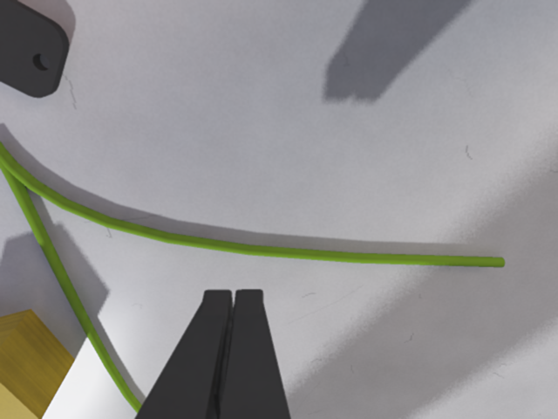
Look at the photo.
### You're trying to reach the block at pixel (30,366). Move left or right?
Left.

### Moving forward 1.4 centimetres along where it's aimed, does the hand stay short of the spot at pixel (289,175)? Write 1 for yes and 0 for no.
1

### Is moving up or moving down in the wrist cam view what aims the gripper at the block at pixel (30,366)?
Down.

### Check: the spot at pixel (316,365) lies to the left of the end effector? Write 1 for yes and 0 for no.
0

